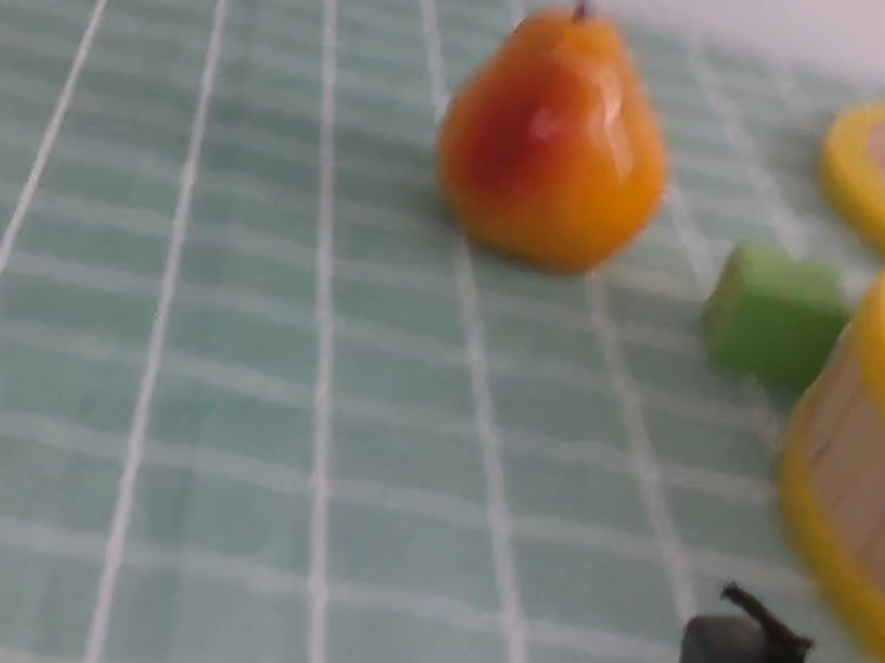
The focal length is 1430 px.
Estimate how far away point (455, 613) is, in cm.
32.8
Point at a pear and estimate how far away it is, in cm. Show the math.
Position in the image: (554, 145)
Endpoints: (480, 242), (634, 64)
Apparent span = √((634 - 480)² + (242 - 64)²) = 235 px
Physical span ≈ 7.3 cm
Depth = focal length × physical span / apparent span = 1430 × 7.3 / 235 = 44.4 cm
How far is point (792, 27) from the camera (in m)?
0.72
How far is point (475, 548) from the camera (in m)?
0.35
